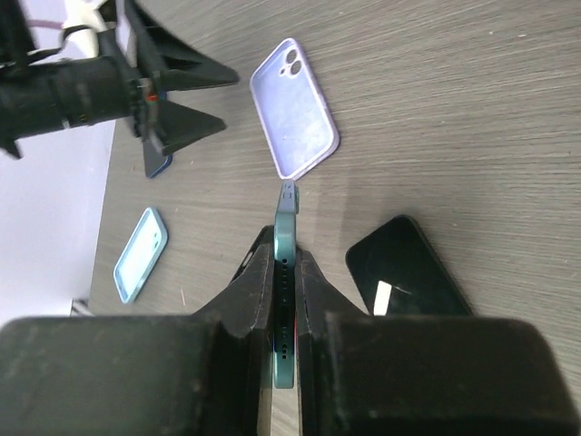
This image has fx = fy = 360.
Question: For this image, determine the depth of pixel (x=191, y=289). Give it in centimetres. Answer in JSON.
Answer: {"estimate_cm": 46.9}

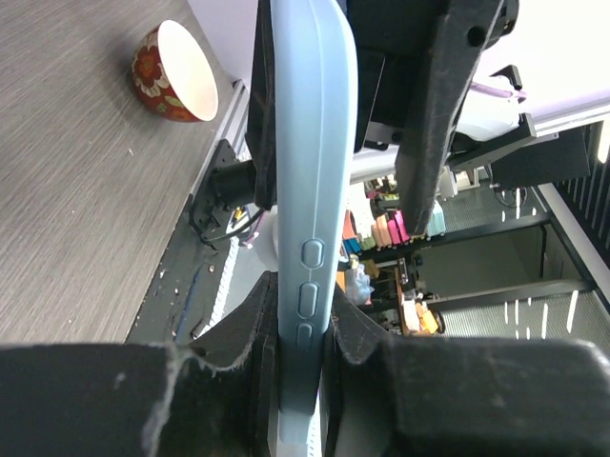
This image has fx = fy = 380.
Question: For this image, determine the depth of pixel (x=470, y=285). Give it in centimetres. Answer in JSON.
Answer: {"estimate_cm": 480.4}

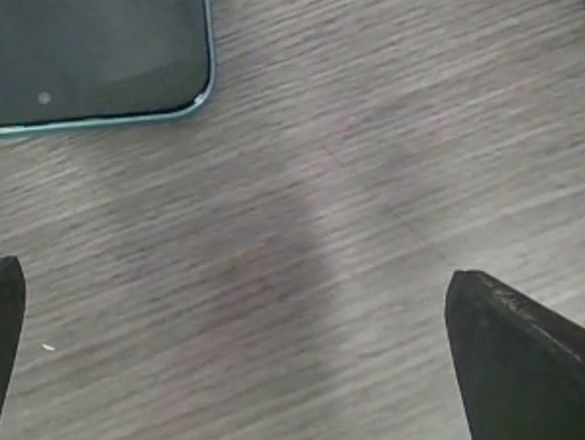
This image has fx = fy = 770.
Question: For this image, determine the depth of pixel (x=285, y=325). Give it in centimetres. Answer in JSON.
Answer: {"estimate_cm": 19.9}

